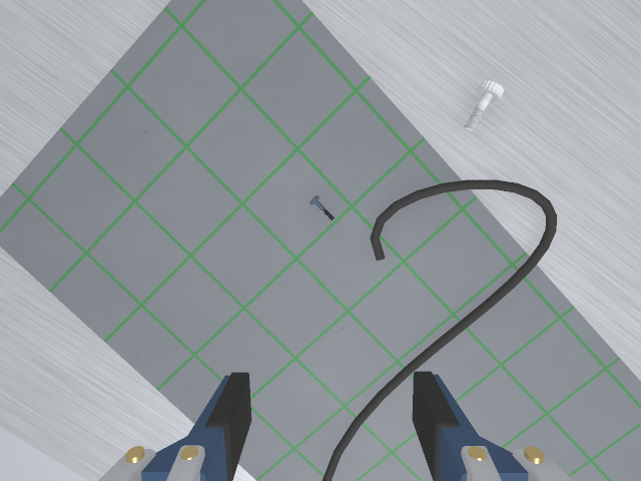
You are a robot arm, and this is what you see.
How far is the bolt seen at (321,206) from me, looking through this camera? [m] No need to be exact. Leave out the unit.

0.24

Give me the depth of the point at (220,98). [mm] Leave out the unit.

232

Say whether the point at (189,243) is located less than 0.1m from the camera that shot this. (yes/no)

no

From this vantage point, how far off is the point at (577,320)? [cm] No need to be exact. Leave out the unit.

25

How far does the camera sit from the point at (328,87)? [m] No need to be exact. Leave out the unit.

0.23

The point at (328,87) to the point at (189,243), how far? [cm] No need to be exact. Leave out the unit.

14

